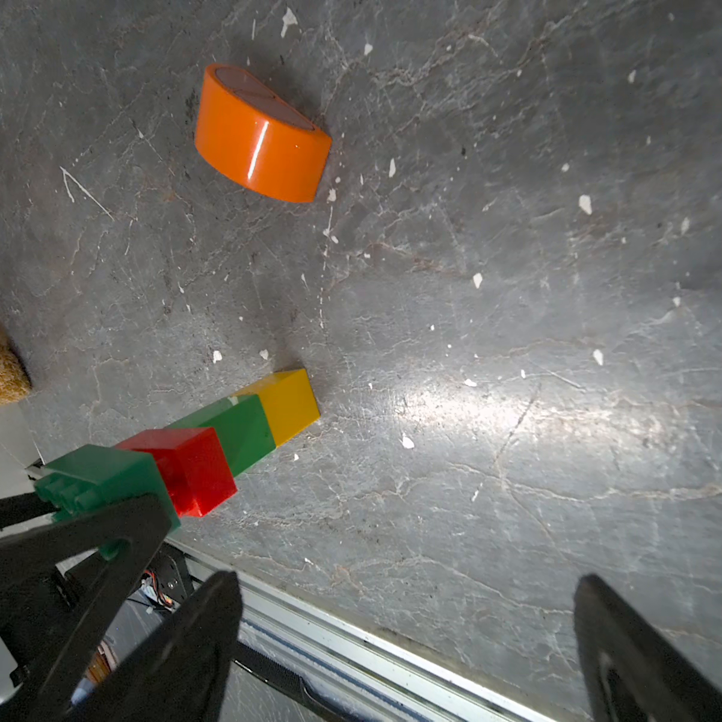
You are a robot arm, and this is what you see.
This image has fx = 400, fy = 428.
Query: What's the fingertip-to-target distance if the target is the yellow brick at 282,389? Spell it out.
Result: Seventeen centimetres.
